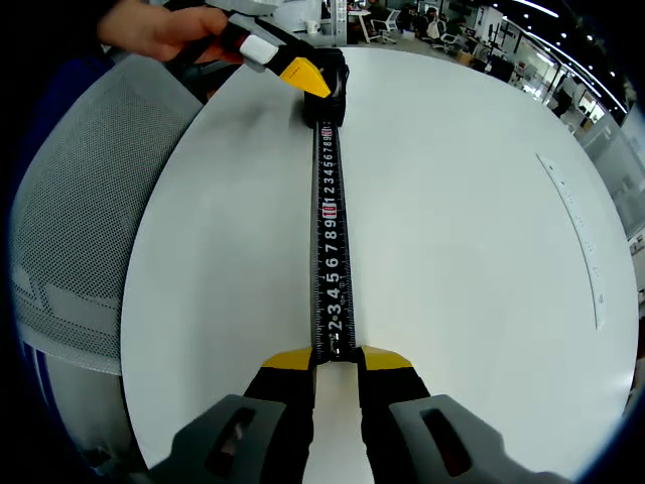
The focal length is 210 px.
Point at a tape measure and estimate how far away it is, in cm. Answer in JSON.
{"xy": [335, 338], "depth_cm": 11.4}
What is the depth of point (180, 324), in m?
0.135
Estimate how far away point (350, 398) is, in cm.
11.3
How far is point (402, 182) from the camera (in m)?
0.179
